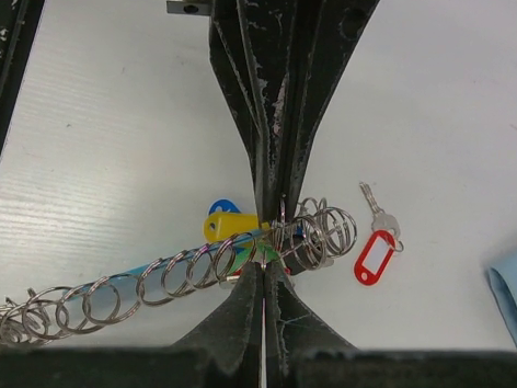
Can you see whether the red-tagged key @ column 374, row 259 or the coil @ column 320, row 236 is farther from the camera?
The red-tagged key.
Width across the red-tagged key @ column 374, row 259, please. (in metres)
Around 0.02 m.
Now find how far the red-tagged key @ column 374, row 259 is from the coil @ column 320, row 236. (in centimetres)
Around 16 cm.
